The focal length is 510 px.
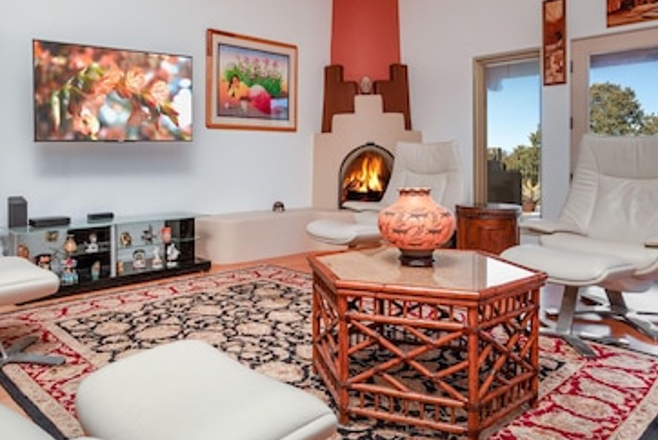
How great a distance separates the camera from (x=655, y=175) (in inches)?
126

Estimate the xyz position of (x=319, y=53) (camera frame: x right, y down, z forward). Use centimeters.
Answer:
(-12, -181, 536)

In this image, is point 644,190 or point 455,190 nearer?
point 644,190

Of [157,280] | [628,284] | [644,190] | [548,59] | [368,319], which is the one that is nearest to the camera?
[368,319]

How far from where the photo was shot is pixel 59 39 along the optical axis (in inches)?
138

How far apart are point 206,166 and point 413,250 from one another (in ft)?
9.35

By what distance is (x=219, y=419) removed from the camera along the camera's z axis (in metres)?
1.09

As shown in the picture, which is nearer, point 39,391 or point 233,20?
point 39,391

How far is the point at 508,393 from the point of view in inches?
76.4

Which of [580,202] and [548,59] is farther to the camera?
[548,59]

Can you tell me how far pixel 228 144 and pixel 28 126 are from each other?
1730mm

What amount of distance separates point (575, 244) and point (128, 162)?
3212 mm

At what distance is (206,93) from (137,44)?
2.45 feet

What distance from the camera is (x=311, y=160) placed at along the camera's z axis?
5421 millimetres

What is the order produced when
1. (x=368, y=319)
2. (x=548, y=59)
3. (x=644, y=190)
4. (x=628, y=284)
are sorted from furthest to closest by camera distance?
(x=548, y=59) > (x=644, y=190) > (x=628, y=284) > (x=368, y=319)

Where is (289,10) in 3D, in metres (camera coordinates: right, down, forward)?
(-0.41, -2.18, 5.03)

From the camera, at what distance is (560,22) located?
434 cm

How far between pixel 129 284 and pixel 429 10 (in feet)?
12.9

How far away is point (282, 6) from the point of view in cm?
496

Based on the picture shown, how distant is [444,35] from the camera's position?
5.08m

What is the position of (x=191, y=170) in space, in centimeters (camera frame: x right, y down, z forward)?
(-123, -45, 443)

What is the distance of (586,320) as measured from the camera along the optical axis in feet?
10.0

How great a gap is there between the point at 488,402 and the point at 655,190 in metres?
2.06
